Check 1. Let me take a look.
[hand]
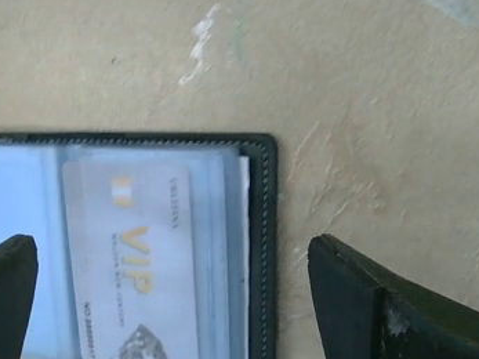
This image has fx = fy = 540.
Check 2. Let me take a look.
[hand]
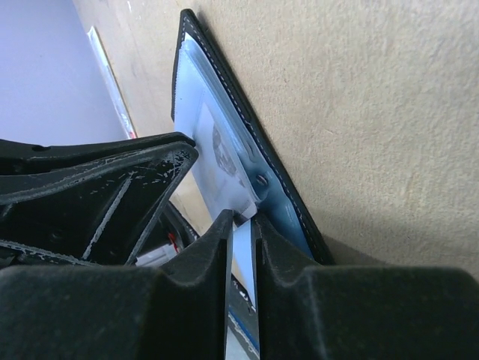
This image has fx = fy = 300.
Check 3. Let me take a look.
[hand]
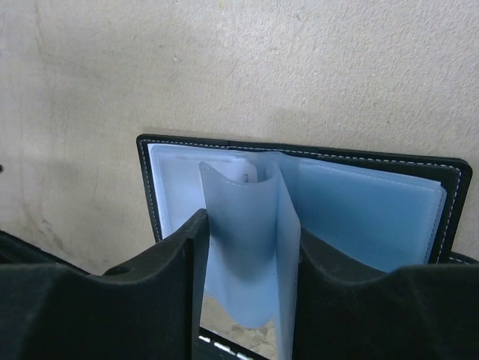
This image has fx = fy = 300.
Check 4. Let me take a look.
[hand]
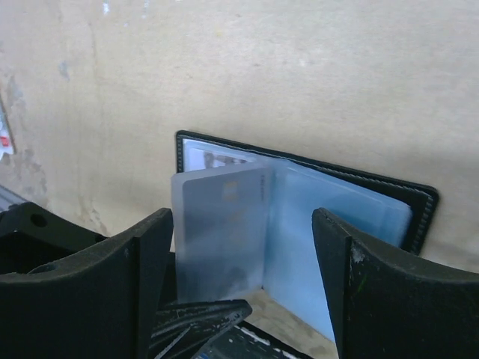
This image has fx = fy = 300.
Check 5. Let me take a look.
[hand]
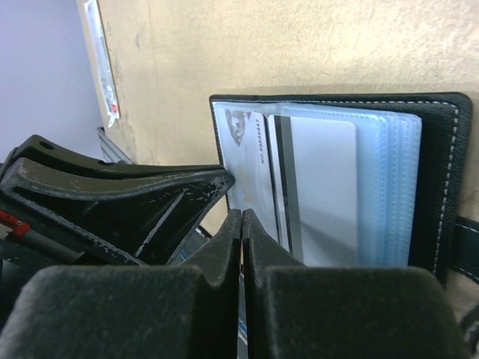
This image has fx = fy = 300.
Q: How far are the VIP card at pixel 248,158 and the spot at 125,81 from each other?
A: 30.8 centimetres
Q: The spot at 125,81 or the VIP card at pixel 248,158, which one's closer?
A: the VIP card at pixel 248,158
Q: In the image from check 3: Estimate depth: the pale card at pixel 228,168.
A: 14.7 centimetres
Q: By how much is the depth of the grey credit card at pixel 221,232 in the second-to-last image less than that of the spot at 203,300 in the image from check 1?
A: 3.3 centimetres
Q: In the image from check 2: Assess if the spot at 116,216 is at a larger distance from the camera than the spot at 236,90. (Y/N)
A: Y
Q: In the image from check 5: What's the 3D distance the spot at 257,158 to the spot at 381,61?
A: 8.1 centimetres
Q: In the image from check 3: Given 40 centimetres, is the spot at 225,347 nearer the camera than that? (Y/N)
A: Y
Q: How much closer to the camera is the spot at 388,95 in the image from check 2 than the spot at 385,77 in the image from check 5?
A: 4.3 centimetres
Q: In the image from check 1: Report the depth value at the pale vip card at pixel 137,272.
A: 20.2 centimetres
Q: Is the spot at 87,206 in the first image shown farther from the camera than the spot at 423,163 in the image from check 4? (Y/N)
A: Y
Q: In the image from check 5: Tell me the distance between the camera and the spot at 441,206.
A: 9.6 centimetres
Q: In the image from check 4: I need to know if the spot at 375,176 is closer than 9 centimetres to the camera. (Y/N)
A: N
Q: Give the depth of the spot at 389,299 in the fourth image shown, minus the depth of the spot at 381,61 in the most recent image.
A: -3.7 centimetres
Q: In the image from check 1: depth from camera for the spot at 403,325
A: 9.2 centimetres
